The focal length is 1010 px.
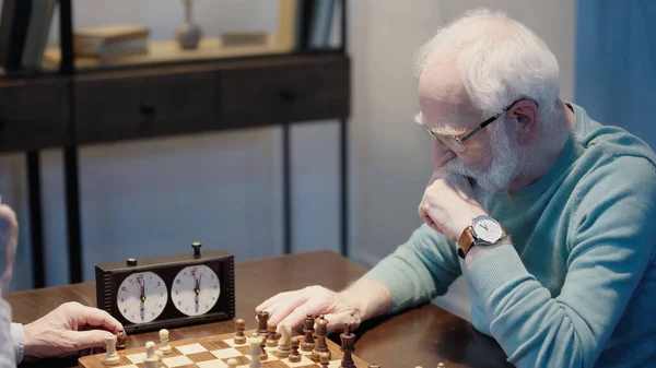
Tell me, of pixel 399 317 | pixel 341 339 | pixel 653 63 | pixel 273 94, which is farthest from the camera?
pixel 273 94

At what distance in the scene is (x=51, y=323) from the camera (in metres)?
1.89

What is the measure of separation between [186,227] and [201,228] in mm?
74

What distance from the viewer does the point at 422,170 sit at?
13.7ft

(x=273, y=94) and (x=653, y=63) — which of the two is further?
(x=273, y=94)

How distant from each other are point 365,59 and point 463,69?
9.06ft

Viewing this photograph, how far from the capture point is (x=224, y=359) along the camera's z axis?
1809 millimetres

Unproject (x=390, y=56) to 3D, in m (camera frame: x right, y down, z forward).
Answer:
(0.27, -0.56, 4.37)

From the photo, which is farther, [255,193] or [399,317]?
[255,193]

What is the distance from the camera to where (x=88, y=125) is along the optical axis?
372cm

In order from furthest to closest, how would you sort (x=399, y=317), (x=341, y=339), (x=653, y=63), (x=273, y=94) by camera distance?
(x=273, y=94) → (x=653, y=63) → (x=399, y=317) → (x=341, y=339)

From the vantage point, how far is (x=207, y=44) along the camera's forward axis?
13.8 ft

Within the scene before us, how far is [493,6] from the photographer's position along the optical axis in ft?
11.8

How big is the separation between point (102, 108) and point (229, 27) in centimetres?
85

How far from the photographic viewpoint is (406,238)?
4.41 meters

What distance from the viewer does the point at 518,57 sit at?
1.84 metres

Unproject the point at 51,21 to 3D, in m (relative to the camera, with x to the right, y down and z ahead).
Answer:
(-1.02, -0.60, 3.71)

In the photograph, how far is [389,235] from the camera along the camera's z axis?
4.57 m

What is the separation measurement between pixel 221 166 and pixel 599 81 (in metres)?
2.16

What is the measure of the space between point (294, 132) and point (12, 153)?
4.67 feet

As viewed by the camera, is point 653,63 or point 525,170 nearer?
point 525,170

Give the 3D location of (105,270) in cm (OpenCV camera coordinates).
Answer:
(-43, 17, 194)

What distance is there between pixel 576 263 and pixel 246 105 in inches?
95.6
